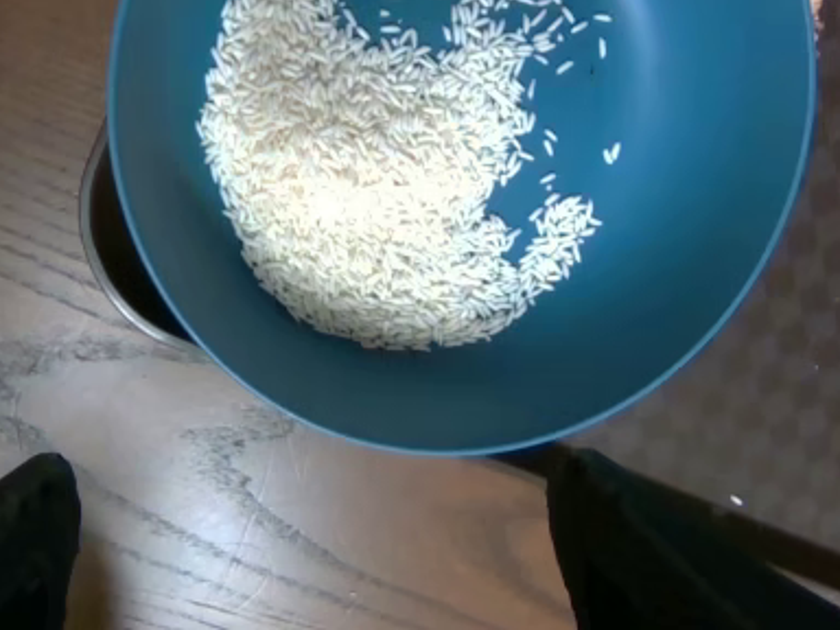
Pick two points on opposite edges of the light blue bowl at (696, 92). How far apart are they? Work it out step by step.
Actual size: about 19.8 cm
Edges: (112, 148), (806, 148)
Size in pixels = 806 - 112 = 694 px
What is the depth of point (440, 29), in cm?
23.3
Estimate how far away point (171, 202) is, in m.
0.210
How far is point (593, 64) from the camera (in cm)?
24.1
